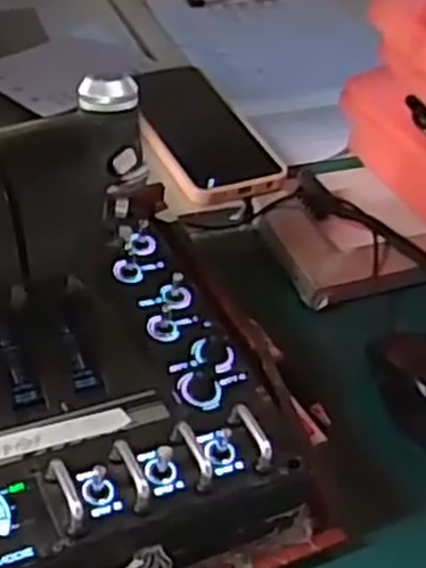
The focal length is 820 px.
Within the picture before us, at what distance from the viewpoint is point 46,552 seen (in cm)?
34.2

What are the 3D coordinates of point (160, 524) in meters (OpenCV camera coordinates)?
(-0.024, 0.110, 0.370)

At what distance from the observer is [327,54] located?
85.3cm

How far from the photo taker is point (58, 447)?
38.5cm

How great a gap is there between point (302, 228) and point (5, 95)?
0.275 metres

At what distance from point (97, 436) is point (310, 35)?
0.607 meters

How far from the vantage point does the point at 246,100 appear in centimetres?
77.2

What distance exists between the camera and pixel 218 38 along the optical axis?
0.848m

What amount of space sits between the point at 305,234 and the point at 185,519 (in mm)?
279

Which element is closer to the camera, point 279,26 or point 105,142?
point 105,142

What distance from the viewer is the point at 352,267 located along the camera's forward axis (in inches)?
22.90

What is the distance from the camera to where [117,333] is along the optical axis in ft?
1.454

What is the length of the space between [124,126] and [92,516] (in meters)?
0.210

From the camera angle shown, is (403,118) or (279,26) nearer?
(403,118)

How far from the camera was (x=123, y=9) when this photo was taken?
82.9 cm

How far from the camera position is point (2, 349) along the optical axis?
0.415 metres

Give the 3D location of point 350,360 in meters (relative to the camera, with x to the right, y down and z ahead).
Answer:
(0.090, 0.051, 0.552)

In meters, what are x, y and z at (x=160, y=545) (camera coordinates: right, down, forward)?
(-0.025, 0.122, 0.375)

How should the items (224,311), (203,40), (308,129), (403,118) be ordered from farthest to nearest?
(203,40) → (308,129) → (403,118) → (224,311)

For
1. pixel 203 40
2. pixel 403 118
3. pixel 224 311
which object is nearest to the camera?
pixel 224 311

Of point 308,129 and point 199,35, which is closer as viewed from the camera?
point 308,129

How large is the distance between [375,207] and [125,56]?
277 millimetres

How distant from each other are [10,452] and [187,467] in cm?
8.4
